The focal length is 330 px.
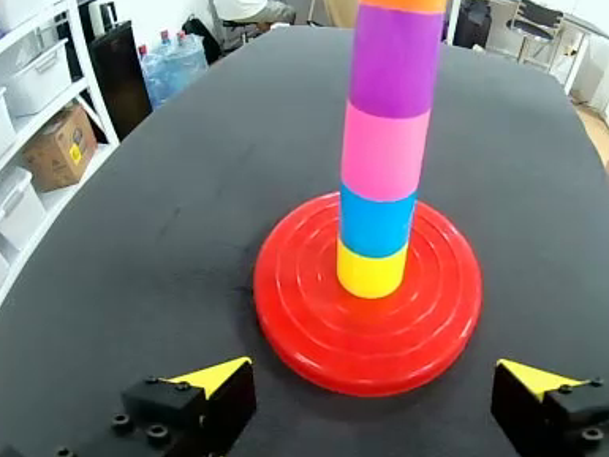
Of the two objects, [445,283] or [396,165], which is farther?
[445,283]

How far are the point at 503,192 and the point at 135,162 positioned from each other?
0.441m

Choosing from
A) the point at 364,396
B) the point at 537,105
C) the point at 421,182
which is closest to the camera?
the point at 364,396

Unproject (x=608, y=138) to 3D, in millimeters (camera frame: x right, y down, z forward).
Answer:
(2305, -766, 1719)

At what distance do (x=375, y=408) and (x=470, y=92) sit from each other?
492 mm

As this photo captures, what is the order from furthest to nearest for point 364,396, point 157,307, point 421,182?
point 421,182 > point 157,307 > point 364,396

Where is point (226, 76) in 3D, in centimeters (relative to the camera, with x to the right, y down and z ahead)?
(-14.5, -26.1, 52.9)

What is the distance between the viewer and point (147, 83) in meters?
1.772

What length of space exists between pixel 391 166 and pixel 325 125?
0.274m

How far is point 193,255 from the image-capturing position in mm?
284

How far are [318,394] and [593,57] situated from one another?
325.3cm

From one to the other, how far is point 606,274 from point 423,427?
0.806 feet

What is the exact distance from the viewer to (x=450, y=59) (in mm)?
564

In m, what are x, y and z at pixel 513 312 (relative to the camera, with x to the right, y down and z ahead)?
(0.163, 0.067, 0.220)

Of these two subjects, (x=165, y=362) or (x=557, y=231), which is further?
(x=557, y=231)

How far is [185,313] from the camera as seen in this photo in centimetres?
24.6

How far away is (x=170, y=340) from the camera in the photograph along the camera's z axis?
232mm

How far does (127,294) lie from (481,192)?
1.176 ft

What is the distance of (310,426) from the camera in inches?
7.33

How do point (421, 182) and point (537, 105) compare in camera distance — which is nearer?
point (421, 182)

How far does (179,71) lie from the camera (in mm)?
1792

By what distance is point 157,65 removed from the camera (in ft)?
5.645

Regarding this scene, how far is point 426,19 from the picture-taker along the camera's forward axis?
99 mm
